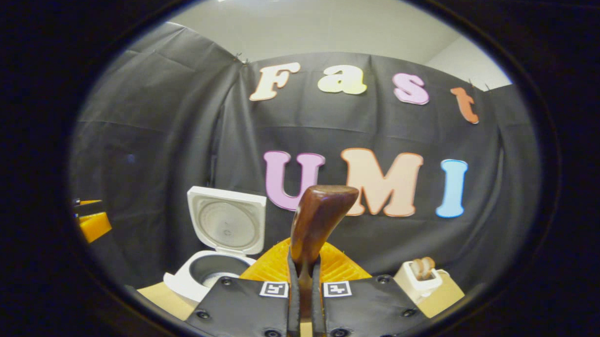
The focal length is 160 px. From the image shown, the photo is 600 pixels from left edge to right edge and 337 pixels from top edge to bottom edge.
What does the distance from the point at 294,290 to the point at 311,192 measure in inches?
2.56

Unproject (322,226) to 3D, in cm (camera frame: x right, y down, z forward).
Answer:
(1.2, 3.6, 8.1)

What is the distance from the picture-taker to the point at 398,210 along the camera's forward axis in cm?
56.0

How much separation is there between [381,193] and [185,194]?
0.900m

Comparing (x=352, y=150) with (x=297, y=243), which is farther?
(x=352, y=150)

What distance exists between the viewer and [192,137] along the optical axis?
0.629m

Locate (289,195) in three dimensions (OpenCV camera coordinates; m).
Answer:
(-0.048, 0.140, 0.712)

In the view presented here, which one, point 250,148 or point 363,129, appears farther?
point 250,148

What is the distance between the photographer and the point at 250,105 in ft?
2.666

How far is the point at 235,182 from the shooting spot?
761 mm

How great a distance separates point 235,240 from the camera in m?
0.392

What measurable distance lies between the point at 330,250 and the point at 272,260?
0.155 ft

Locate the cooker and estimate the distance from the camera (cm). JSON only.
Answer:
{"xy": [206, 273], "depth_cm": 30.5}

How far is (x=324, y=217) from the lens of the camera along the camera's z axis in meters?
0.079

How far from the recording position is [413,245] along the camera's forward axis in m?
0.506

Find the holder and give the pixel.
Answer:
(420, 285)

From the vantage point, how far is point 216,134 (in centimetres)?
76.3

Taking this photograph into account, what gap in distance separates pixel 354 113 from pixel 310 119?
0.683ft

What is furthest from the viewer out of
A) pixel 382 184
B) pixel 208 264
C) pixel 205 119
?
pixel 205 119
